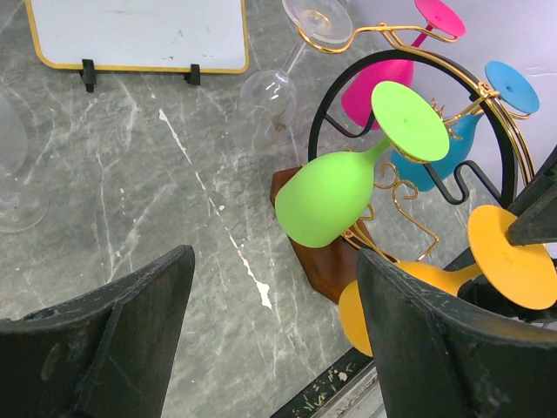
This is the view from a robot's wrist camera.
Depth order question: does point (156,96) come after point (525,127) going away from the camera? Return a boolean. False
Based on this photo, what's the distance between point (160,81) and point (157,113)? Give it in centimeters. 6.2cm.
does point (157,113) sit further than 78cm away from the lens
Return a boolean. False
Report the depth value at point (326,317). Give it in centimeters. 46.8cm.
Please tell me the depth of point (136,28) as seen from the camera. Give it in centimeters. 47.0cm.
